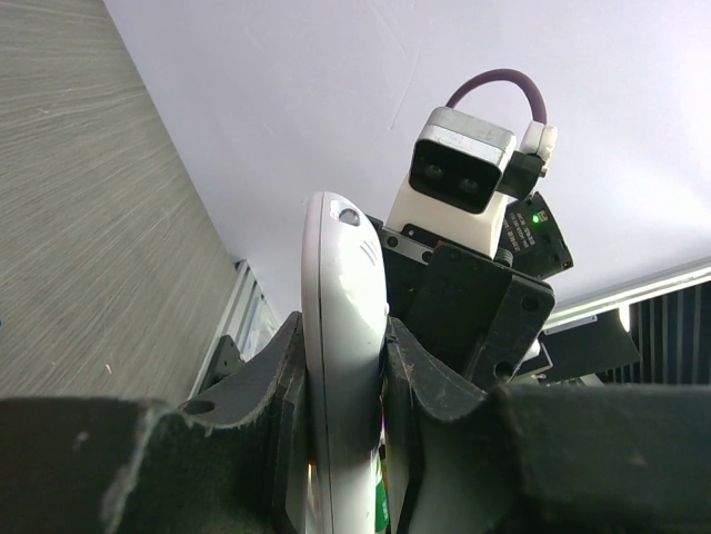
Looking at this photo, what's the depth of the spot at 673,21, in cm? approximately 62.4 cm
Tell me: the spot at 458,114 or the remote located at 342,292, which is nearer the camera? the remote located at 342,292
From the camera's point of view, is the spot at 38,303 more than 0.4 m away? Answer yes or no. no
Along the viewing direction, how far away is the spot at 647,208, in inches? approximately 29.9 in
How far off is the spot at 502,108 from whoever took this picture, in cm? approximately 66.0 cm
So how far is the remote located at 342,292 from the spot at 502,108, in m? approximately 0.660 m
